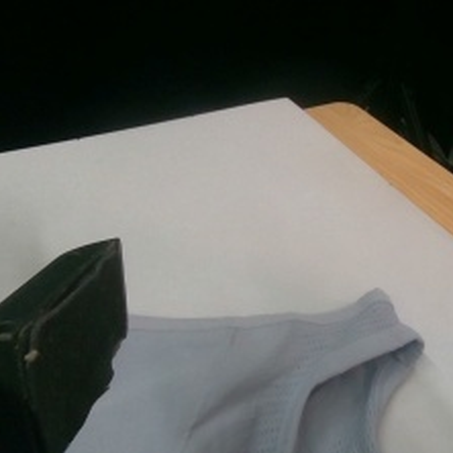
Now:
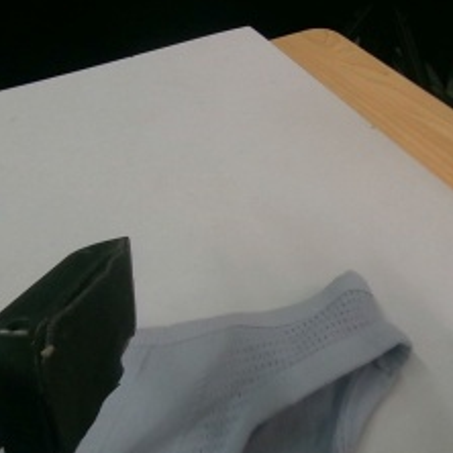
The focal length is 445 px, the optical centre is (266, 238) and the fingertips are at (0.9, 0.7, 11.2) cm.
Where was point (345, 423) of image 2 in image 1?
[374, 397]
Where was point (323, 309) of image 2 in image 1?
[357, 314]
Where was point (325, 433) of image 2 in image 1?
[359, 403]
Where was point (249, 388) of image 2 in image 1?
[306, 363]
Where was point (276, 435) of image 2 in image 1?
[323, 403]
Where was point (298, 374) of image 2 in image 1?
[342, 355]
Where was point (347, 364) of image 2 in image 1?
[376, 350]
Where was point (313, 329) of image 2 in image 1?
[351, 326]
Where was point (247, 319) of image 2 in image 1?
[302, 316]
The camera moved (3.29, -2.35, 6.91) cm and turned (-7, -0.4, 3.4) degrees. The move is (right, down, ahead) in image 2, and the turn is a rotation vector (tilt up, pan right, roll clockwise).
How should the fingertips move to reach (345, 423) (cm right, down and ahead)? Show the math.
Match in image 1: (374, 397)
Lens distortion: small
Without the rotation = (374, 397) rotated by (7, 0.4, -3.4) degrees = (381, 332)
Shift in y = 332 − 423 = -91 px
Pixels from centre = 332 − 238 = 94 px
Depth = (focal length × move down − pixels from centre × move ahead) / shift = (445 × (-2.35) − 94 × 6.91) / (-91) = (-1045.75 − 649.54) / (-91) = -1695.29 / (-91) = 18.6 cm
Right of the camera = (x − centre x) × depth / focal length = (345 − 266) × 18.6 / 445 = 3.3 cm
Down from the camera = (y − centre y) × depth / focal length = (423 − 238) × 18.6 / 445 = 7.7 cm
From the fingertips = (right, down, depth) − fingertips = (3.3, 7.7, 18.6) − (0.9, 0.7, 11.2) = (2.4, 7.0, 7.4) cm
Is that point where the fingertips would close? no
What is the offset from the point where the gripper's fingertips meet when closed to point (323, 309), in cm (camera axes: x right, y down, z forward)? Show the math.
Match in image 1: (357, 314)
Lens distortion: small
Without the rotation = (357, 314) rotated by (7, 0.4, -3.4) degrees = (362, 253)
Shift in y = 253 − 309 = -56 px
Pixels from centre = 253 − 238 = 15 px
Depth = (focal length × move down − pixels from centre × move ahead) / shift = (445 × (-2.35) − 15 × 6.91) / (-56) = (-1045.75 − 103.65) / (-56) = -1149.4 / (-56) = 20.5 cm
Right of the camera = (x − centre x) × depth / focal length = (323 − 266) × 20.5 / 445 = 2.6 cm
Down from the camera = (y − centre y) × depth / focal length = (309 − 238) × 20.5 / 445 = 3.3 cm
From the fingertips = (right, down, depth) − fingertips = (2.6, 3.3, 20.5) − (0.9, 0.7, 11.2) = (1.7, 2.6, 9.3) cm
Is that point where the fingertips would close? no
